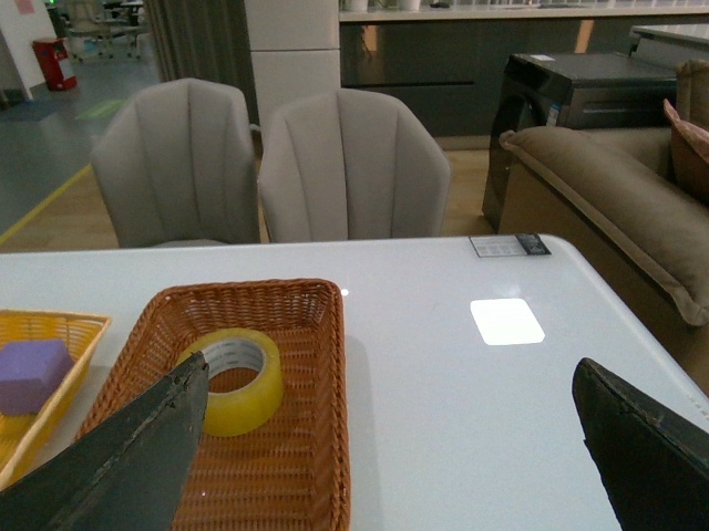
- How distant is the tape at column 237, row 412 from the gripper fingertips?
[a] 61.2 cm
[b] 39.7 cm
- b
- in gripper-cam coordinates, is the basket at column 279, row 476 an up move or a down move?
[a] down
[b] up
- a
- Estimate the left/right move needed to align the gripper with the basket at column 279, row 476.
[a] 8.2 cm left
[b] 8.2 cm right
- a
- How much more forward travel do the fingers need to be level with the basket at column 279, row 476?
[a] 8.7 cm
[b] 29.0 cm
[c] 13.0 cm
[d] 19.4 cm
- d
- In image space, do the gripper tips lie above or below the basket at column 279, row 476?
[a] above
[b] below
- a
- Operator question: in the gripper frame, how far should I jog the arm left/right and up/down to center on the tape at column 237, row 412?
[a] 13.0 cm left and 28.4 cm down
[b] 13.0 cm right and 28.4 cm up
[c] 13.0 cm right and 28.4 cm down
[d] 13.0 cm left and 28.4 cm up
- a
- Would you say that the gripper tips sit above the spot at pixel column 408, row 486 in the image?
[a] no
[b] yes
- b
